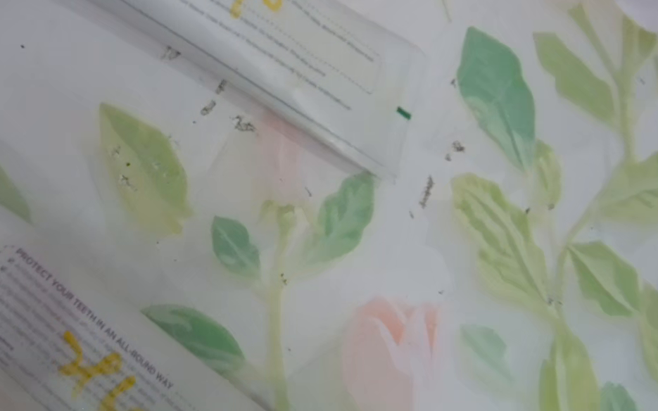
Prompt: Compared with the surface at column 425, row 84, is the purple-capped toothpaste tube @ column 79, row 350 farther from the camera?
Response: No.

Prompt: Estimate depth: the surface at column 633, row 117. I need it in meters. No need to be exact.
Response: Approximately 0.22 m.

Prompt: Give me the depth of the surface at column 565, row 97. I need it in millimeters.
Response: 210 mm or so.

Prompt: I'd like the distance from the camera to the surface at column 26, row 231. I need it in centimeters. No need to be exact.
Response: Looks like 11 cm.

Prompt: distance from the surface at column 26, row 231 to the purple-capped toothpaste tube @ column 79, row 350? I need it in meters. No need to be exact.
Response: Around 0.03 m, point to point.

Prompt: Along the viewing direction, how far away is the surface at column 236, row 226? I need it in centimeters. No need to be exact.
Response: 15 cm.

